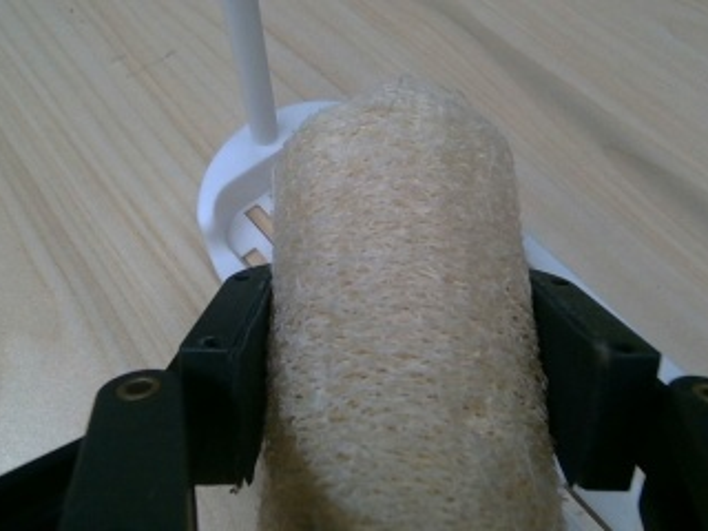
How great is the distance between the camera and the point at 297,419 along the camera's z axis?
66 millimetres

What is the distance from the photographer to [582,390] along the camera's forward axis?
6.8 centimetres

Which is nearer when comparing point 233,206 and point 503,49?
point 233,206

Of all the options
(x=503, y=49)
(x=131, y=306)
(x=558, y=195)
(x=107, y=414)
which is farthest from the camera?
(x=503, y=49)

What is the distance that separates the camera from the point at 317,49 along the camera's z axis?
0.171 m

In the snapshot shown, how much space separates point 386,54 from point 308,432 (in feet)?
0.478

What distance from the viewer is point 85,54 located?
165 millimetres

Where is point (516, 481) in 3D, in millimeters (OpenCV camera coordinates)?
(21, 28, 62)

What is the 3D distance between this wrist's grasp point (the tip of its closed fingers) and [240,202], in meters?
0.050

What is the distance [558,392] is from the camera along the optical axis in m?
0.074

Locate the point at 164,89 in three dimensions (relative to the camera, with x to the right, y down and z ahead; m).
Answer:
(-0.063, -0.059, 0.159)

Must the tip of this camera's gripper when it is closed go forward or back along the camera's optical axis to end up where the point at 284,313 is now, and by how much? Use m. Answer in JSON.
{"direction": "back", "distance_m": 0.037}

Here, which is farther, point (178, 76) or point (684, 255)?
point (178, 76)

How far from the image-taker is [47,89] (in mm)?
157

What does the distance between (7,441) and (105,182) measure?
7.4cm

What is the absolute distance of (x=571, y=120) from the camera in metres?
0.161

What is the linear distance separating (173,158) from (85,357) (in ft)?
0.210

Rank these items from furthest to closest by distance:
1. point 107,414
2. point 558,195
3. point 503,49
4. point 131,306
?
point 503,49
point 558,195
point 131,306
point 107,414

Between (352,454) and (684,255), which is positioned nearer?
(352,454)

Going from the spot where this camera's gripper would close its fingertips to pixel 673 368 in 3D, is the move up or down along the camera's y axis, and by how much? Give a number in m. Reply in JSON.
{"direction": "down", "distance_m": 0.019}

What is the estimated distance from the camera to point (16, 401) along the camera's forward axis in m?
0.116

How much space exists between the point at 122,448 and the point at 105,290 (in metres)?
0.087

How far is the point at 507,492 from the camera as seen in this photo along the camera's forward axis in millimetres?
61

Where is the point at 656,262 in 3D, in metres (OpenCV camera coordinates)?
(0.087, -0.001, 0.140)

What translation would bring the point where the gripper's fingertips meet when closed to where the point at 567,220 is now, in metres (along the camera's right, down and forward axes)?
(0.057, -0.020, 0.032)
